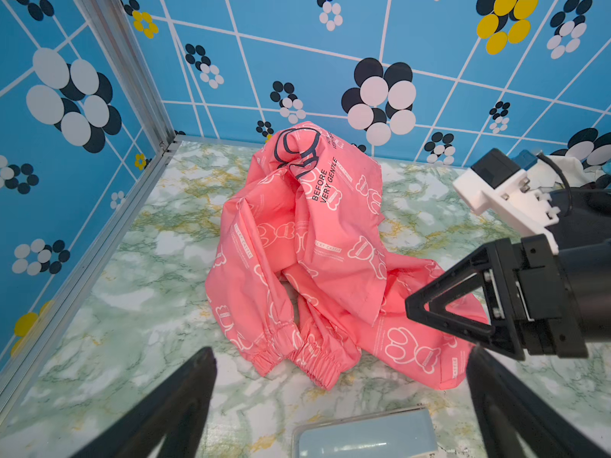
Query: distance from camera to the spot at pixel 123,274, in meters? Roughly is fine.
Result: 0.41 m
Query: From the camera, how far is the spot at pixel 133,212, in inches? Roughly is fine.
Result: 19 in
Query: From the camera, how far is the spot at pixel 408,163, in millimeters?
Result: 575 mm
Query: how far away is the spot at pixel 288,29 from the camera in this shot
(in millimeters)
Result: 424 mm
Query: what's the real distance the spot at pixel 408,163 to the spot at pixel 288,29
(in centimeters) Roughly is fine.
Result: 36 cm
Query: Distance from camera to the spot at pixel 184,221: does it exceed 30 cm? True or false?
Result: true
